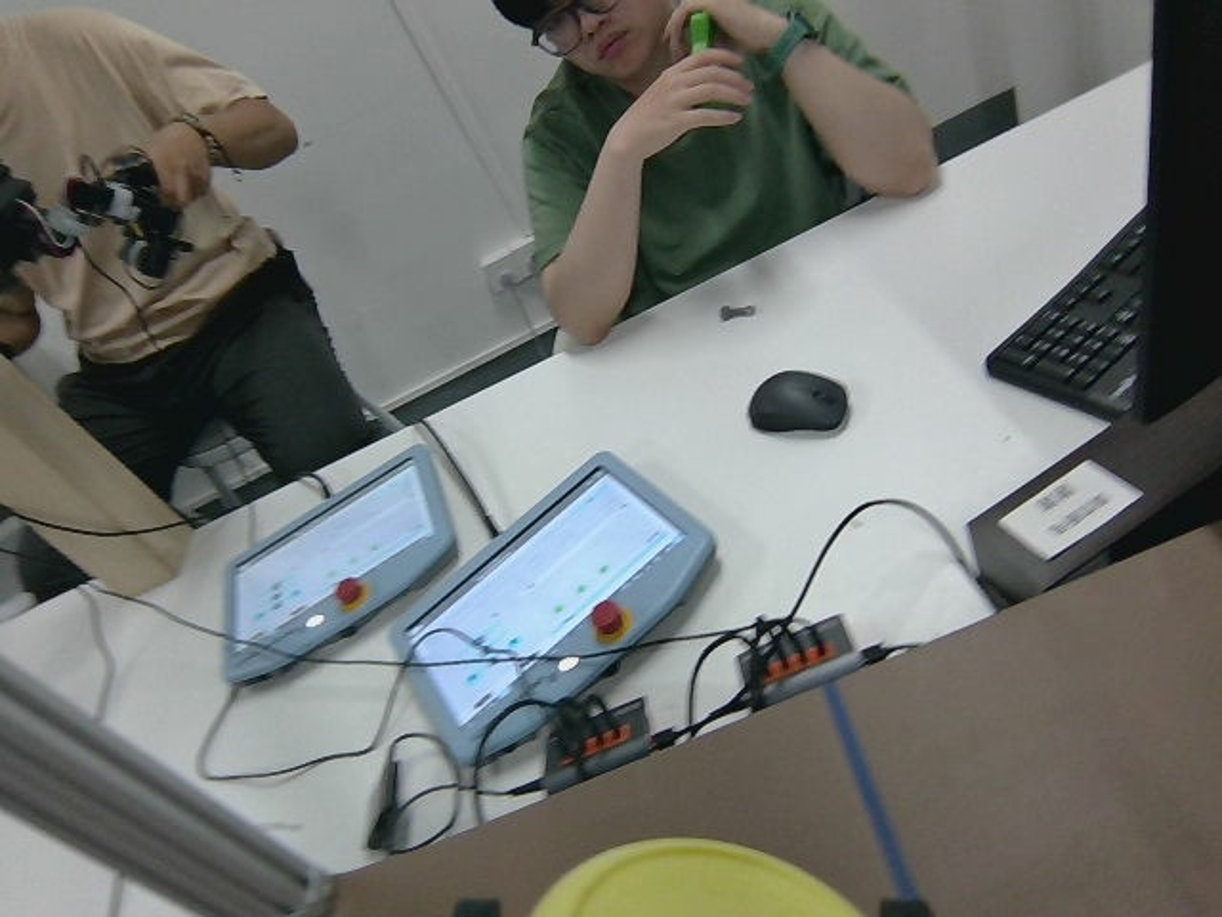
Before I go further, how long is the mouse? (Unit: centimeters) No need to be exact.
10 centimeters
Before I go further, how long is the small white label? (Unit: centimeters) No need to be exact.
8 centimeters
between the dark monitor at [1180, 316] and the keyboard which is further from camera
The keyboard
